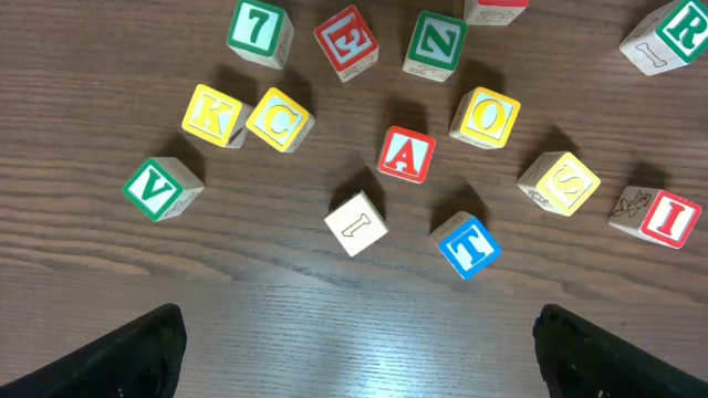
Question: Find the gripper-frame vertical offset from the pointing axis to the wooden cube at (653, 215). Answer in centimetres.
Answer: 3.4 centimetres down.

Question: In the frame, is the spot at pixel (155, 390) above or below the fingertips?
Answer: Below.

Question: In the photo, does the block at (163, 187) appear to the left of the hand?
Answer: Yes.

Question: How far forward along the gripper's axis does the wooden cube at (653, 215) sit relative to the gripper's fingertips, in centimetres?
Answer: 12.3 centimetres.

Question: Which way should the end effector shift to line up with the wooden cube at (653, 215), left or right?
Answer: Right.

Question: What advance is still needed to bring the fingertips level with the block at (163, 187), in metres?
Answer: 0.132 metres.

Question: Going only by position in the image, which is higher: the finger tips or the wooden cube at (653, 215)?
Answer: The wooden cube at (653, 215).

